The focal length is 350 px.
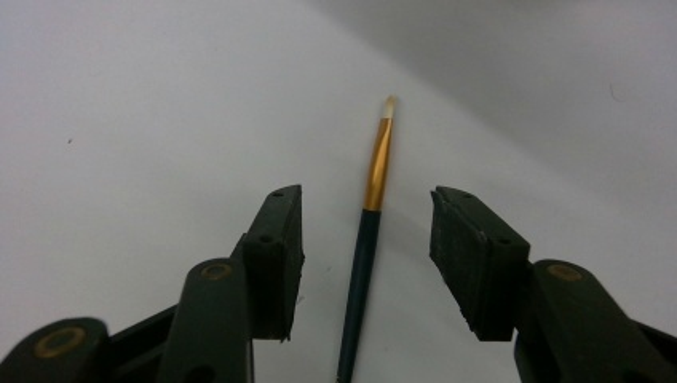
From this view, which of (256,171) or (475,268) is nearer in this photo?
(475,268)

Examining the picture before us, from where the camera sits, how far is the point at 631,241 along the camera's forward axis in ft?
0.44

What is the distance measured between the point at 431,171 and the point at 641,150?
0.08m

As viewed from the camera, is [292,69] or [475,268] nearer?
[475,268]

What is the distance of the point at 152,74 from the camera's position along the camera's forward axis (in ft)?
0.45

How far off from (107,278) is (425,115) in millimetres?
147

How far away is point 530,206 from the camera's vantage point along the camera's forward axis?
135mm

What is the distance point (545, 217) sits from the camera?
0.14 meters

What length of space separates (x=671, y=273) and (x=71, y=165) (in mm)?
243

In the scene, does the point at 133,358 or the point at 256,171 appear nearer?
the point at 133,358

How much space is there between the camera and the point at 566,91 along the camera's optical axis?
5.10 inches

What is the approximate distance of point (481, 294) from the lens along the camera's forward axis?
7.3 cm

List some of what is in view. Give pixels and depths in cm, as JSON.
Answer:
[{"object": "dark green paintbrush", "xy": [382, 152], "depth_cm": 13.1}]

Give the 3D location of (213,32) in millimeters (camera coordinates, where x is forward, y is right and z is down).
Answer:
(133, -48, -61)

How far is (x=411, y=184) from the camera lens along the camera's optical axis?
0.14 m

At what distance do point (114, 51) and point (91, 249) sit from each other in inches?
3.20

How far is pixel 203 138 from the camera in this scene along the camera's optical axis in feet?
0.45

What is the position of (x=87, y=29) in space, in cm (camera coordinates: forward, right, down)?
(13.5, -9.8, -6.3)
